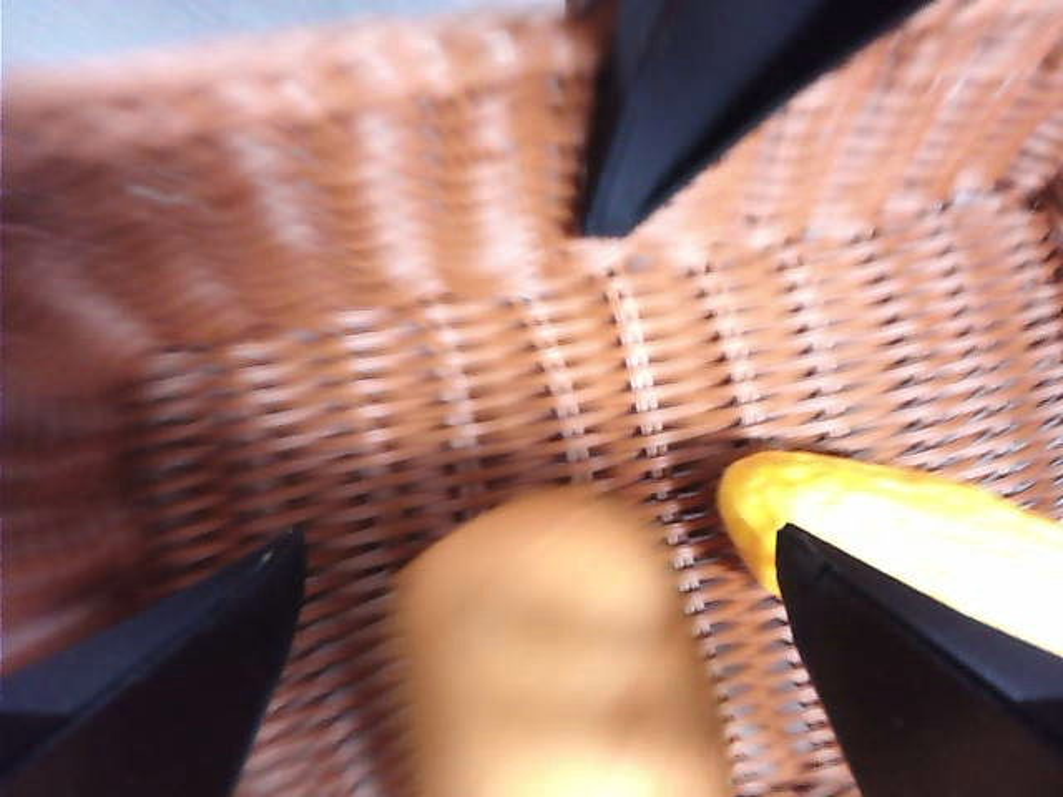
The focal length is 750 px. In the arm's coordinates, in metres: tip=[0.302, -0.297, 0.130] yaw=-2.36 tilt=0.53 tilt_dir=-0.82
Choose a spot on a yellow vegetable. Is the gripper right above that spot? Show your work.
Yellow vegetable: at (897, 532)
Where the gripper would land: (542, 550)
Gap right in the image ≈ 0.077 m
Gap up in the image ≈ 0.002 m
Image right, in the arm's axes = (cos(yaw), sin(yaw)) = (cos(-2.36), sin(-2.36)) = (-0.710, -0.704)
Image up, in the arm's axes = (-sin(yaw), cos(yaw)) = (0.704, -0.710)
Move = gap right × image right + gap up × image up = 0.077 × (-0.710, -0.704) + 0.002 × (0.704, -0.710) = (-0.053, -0.056) m
New position = tip + move = (0.302, -0.297) + (-0.053, -0.056) = (0.249, -0.353) m
Length of the move = √((-0.053)² + (-0.056)²) = 0.077 m
Lined up (within 0.02 m)? 0.077 ≥ 0.02, so no
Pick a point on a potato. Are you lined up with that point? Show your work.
Potato: at (557, 666)
Where the gripper would land: (542, 550)
Gap right in the image ≈ 0.002 m
Gap up in the image ≈ -0.020 m
Image right, in the arm's axes = (cos(yaw), sin(yaw)) = (cos(-2.36), sin(-2.36)) = (-0.710, -0.704)
Image up, in the arm's axes = (-sin(yaw), cos(yaw)) = (0.704, -0.710)
Move = gap right × image right + gap up × image up = 0.002 × (-0.710, -0.704) + (-0.020) × (0.704, -0.710) = (-0.015, 0.013) m
New position = tip + move = (0.302, -0.297) + (-0.015, 0.013) = (0.287, -0.284) m
Length of the move = √((-0.015)² + 0.013²) = 0.01985 m
Lined up (within 0.02 m)? 0.01985 < 0.02, so yes
